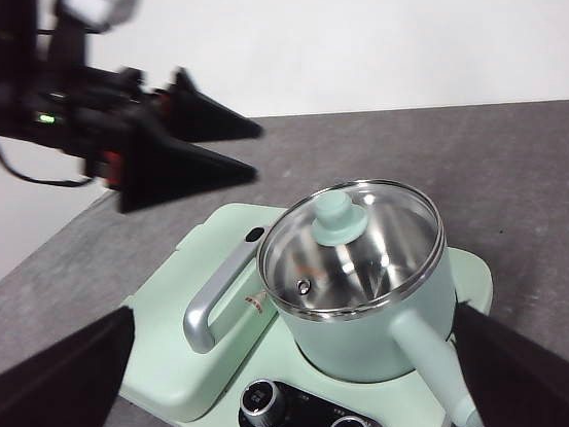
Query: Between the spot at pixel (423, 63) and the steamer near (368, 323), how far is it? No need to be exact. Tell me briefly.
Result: I'd say 556 mm.
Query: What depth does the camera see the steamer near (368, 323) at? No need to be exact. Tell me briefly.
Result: Looks like 335 mm.
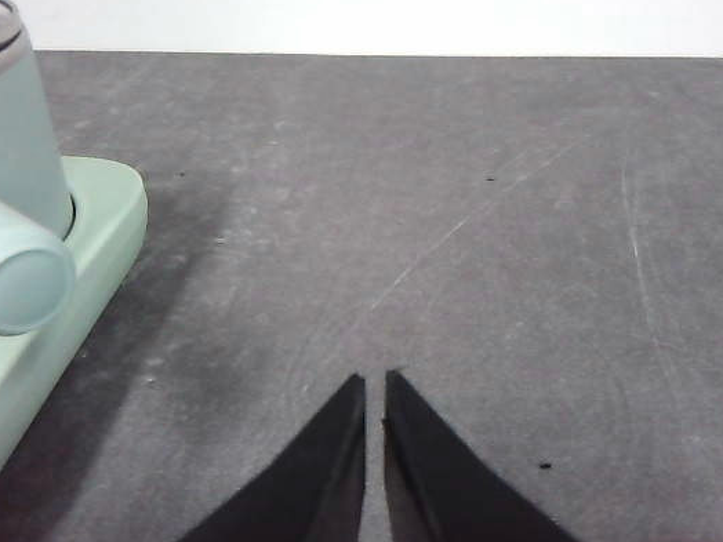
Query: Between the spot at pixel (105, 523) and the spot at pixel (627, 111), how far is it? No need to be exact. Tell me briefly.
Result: I'd say 516 mm.
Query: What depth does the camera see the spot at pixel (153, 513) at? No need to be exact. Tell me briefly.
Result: Looks like 237 mm.
